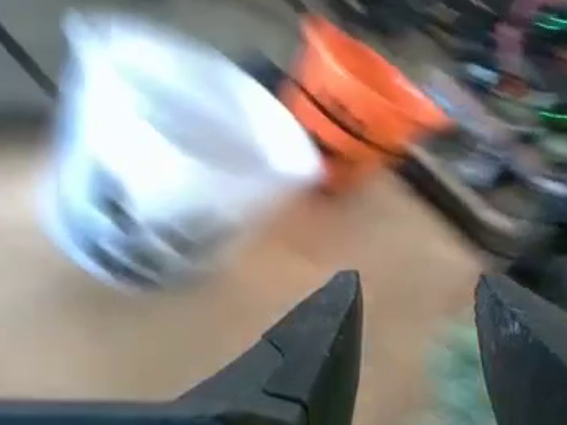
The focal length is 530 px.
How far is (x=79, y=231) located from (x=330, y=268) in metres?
0.23

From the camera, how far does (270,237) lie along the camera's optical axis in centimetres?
48.2

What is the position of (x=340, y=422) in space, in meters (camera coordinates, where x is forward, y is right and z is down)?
(0.079, 0.009, 0.032)

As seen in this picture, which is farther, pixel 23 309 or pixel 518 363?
pixel 23 309

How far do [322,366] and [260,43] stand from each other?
400.9 centimetres

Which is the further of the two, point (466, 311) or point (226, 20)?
point (226, 20)

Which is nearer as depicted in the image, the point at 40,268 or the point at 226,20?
the point at 40,268

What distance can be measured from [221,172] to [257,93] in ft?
0.44

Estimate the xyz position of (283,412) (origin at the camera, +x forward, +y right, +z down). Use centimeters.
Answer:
(5.6, 0.0, 2.1)

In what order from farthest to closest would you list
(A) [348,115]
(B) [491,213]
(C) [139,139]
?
(B) [491,213]
(A) [348,115]
(C) [139,139]

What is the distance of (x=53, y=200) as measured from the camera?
39.0cm

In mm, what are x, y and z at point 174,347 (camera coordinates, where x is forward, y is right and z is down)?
(342, -65, 83)

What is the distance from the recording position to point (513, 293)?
88 mm

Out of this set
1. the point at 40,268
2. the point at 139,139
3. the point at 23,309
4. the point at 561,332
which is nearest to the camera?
the point at 561,332

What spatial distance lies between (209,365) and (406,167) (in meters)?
0.53

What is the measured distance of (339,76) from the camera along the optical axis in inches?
20.32

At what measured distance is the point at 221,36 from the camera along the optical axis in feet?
11.59

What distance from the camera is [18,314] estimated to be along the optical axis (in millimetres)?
313

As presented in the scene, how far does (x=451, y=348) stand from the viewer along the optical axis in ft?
1.01

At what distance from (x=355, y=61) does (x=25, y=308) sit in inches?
16.87

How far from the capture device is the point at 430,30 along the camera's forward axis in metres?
5.31

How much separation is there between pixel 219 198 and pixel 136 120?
5.8cm

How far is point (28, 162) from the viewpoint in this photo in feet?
1.33
